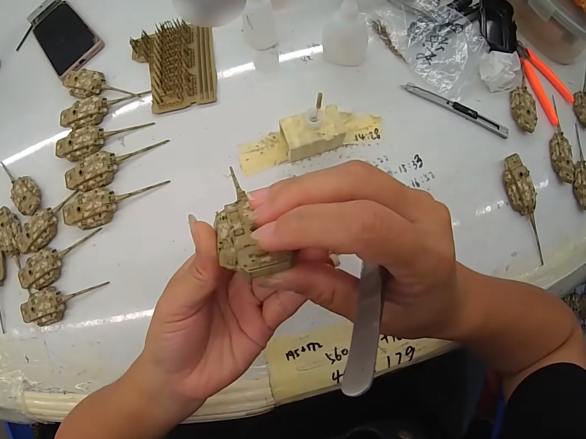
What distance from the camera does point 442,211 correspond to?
136 millimetres

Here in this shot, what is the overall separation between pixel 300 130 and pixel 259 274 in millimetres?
177

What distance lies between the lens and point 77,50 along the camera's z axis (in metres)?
0.324

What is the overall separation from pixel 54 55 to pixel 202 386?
44.8cm

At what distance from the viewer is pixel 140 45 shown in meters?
0.323

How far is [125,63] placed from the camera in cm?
32.8

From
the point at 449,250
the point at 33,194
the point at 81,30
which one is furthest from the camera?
the point at 81,30

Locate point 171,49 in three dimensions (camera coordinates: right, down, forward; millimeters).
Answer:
(-131, -191, 321)

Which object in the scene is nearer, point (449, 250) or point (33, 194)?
point (449, 250)

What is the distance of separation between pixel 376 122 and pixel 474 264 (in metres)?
0.168

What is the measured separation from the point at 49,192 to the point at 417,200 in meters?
0.366

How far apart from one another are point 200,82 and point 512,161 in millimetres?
338

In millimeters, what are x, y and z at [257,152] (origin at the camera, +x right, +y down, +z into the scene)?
(-33, -63, 306)

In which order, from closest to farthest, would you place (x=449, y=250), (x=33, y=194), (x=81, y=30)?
1. (x=449, y=250)
2. (x=33, y=194)
3. (x=81, y=30)

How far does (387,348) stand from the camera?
0.274 m

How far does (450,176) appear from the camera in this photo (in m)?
0.301

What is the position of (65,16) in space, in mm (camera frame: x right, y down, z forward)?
(-327, -305, 342)

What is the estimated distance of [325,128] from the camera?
0.275 metres

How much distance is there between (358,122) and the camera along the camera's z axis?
31.1 centimetres

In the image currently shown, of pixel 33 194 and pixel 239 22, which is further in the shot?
pixel 239 22

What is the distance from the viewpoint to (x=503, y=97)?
31.9 cm

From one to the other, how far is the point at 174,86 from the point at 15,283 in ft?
0.970
